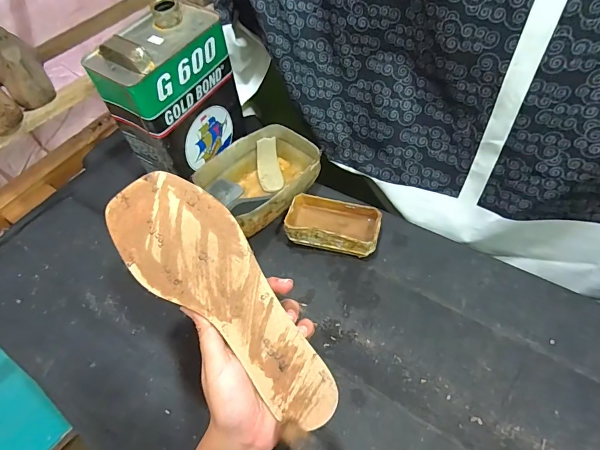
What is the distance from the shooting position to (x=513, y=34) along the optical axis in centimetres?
45.4

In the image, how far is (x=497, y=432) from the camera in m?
0.437

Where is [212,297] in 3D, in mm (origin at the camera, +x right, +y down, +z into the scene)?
(-67, 55, 283)

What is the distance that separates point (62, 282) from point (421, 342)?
502 millimetres

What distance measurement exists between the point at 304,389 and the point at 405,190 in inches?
18.18

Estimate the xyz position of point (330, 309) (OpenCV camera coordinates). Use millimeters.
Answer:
(40, 116, 528)

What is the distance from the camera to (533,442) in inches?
17.02

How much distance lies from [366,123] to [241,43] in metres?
0.269

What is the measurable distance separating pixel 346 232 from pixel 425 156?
0.208m

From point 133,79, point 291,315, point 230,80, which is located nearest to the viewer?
point 291,315

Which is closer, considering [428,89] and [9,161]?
[428,89]

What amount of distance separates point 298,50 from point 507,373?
536mm

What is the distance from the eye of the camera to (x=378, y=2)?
525 millimetres

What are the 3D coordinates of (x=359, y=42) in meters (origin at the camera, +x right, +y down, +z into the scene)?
(0.089, -0.280, 0.582)

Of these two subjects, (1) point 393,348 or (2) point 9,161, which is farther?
(2) point 9,161

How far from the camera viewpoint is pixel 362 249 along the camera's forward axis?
1.683 feet

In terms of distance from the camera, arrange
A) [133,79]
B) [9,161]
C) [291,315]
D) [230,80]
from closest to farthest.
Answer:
[291,315], [133,79], [230,80], [9,161]

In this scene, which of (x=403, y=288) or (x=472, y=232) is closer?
(x=403, y=288)

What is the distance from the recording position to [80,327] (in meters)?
0.489

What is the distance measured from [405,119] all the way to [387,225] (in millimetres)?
180

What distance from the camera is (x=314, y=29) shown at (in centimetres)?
61.4

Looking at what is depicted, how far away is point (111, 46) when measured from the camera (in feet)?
1.454

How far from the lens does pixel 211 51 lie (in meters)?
0.484
